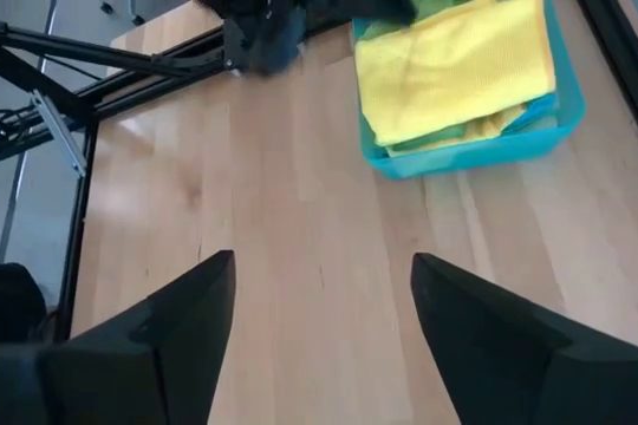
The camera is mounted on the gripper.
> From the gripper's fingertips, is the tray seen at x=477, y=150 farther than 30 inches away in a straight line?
no
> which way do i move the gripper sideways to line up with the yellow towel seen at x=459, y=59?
right
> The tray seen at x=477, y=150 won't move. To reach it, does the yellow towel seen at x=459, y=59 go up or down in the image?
down
